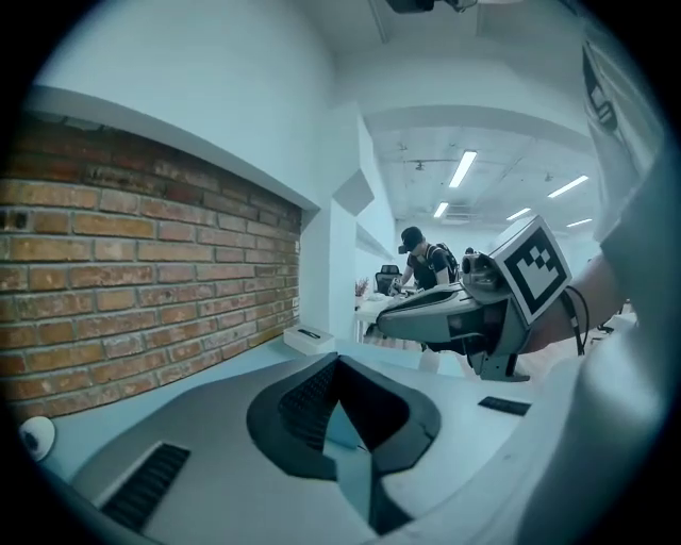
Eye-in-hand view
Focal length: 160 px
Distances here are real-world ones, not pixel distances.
- What is the distance between point <227, 213> and point <392, 330>, measured point to point? Roughly is fine. Don't use digits.
- Six hundred seventeen millimetres
- Give me the range from the camera to point <226, 149>. Roughly is fine. Don't use digits.
- Three hundred seventeen millimetres
- Give me the depth of point <276, 203>. Roughly is fine. Don't use digits.
- Six hundred ninety-six millimetres
- Is the distance from the camera to point <294, 295> smaller than the distance from the camera to point <227, 213>? Answer yes or no.
- No
- Looking at this photo, what's the depth of point <343, 324>? Roughly is fine. Don't use digits.
- One thousand two millimetres
- Is the distance from the camera to point <359, 354> greater than the distance to point <392, 330>? Answer yes or no.
- Yes
- What is the Euclidean distance between point <226, 149> and point <294, 295>? Roughly is fine. Don't use digits.
- Seven hundred eighteen millimetres
